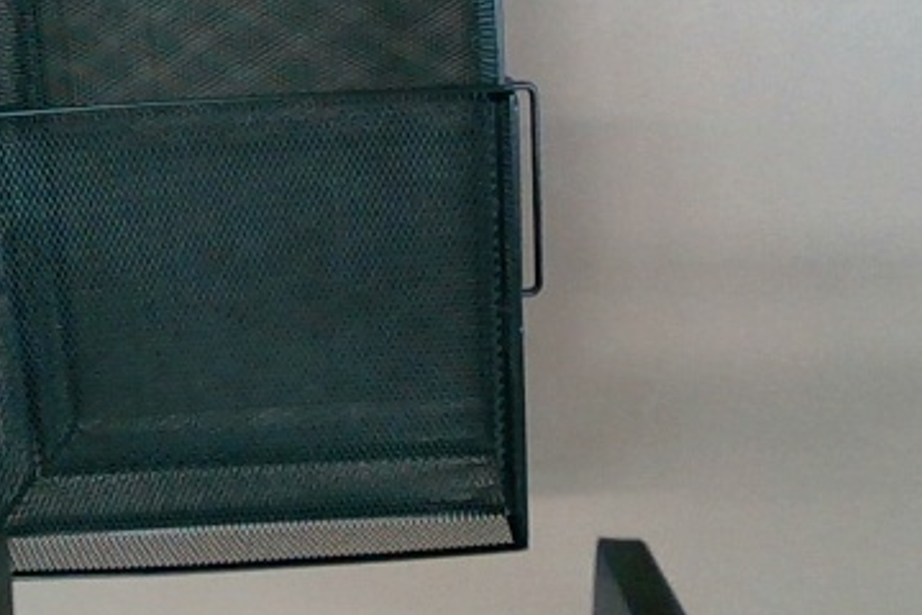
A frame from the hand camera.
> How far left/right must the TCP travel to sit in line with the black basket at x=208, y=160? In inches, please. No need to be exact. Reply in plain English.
I need to move sideways to line up with the black basket at x=208, y=160, and the move is 3 in left.
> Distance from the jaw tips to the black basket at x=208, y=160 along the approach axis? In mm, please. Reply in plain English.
For the fingertips to be even with the black basket at x=208, y=160, the arm must advance 385 mm.
